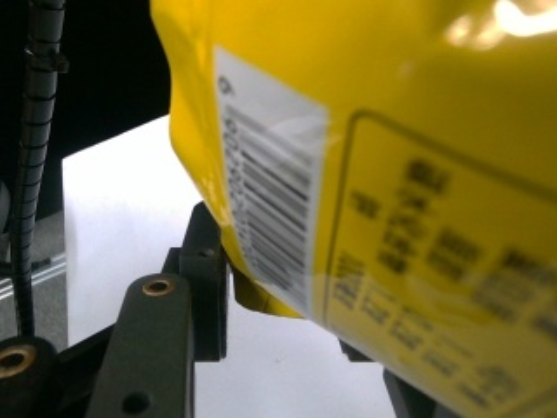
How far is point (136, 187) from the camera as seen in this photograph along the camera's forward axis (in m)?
0.316

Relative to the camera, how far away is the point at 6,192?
25.7cm

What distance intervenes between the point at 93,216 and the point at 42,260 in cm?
106.1

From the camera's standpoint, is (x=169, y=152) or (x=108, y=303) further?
(x=169, y=152)

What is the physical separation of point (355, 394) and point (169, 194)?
20.0 cm

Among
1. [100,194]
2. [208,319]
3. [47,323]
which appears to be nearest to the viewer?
[208,319]

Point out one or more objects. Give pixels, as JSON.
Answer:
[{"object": "bag", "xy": [439, 131]}]

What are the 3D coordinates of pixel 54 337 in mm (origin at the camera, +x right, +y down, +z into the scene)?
(-606, 348, 970)

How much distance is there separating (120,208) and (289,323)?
0.573ft

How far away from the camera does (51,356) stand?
2.37 inches

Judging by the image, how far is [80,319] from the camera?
0.760 feet

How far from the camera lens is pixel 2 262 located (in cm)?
109.5

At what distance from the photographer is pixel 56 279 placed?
1103mm

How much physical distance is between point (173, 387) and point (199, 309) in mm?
32

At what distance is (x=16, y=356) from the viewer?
0.197ft

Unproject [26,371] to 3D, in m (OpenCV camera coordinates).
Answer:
(-0.040, 0.026, 0.057)

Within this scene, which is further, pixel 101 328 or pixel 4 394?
pixel 101 328

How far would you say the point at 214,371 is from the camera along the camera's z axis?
0.197m
